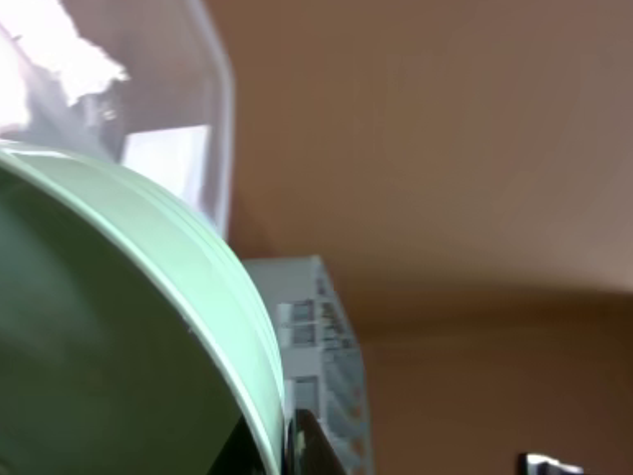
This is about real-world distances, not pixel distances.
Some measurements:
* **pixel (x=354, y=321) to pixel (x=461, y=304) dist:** 23.0 centimeters
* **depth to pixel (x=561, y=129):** 70.6 centimeters
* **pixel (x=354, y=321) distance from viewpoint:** 118.9 centimeters
